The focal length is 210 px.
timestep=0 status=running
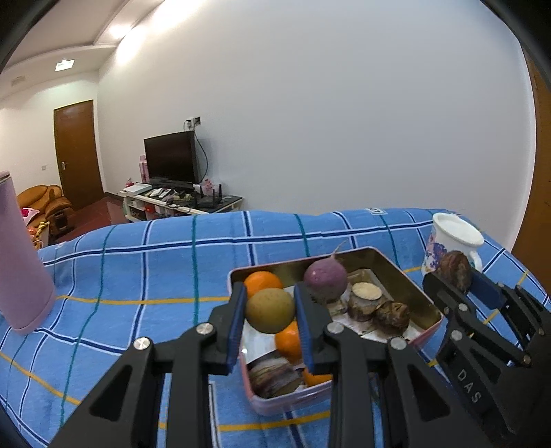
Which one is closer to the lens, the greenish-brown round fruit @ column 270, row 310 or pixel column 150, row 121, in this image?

the greenish-brown round fruit @ column 270, row 310

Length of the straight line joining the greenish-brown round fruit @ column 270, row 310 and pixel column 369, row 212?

30.3 cm

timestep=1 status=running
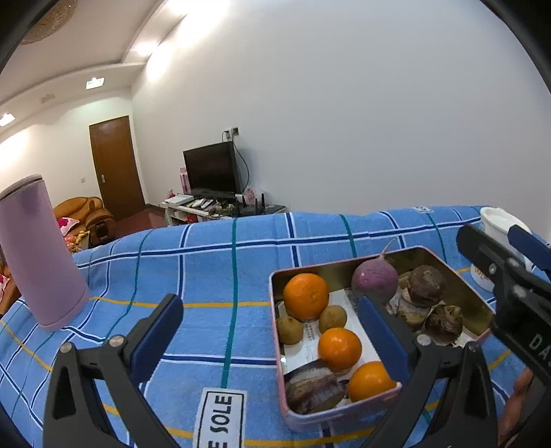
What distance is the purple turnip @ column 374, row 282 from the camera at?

18.3 cm

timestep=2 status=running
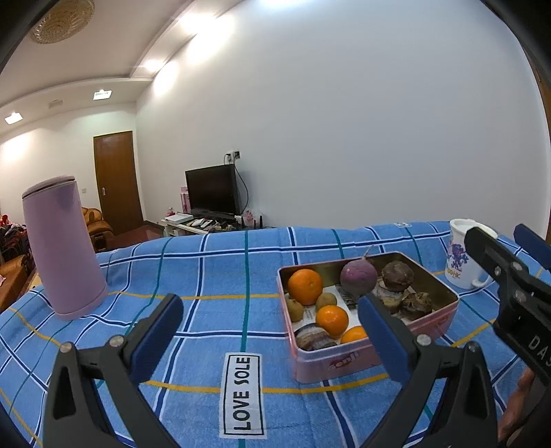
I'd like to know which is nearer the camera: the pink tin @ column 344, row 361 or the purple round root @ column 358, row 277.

the pink tin

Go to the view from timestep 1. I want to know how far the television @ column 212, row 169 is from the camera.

176.9 cm

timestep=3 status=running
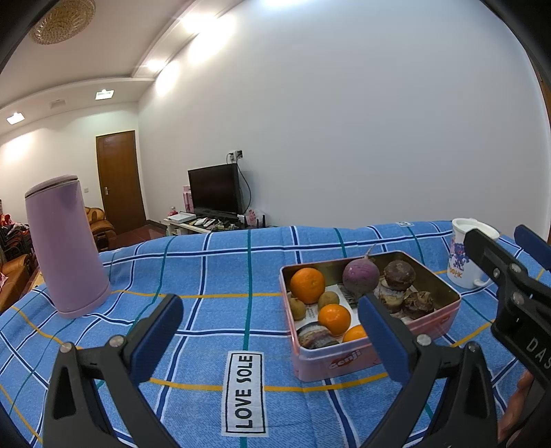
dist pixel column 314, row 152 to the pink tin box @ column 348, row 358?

138.3 cm

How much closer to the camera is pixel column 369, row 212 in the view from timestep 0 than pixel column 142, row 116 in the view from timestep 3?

277.5 cm

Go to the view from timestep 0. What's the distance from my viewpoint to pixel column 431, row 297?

11.7 cm

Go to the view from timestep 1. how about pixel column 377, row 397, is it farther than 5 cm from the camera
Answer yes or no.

yes

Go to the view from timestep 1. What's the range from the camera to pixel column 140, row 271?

27.1 cm

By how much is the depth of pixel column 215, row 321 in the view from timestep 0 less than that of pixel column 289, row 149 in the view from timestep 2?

135.5 cm

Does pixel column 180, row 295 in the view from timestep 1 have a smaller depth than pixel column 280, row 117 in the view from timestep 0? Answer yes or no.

yes

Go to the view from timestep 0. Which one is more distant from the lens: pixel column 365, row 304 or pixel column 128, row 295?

pixel column 128, row 295

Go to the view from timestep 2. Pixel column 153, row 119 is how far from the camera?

272.3 cm

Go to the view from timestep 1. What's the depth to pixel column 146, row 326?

7.2 cm

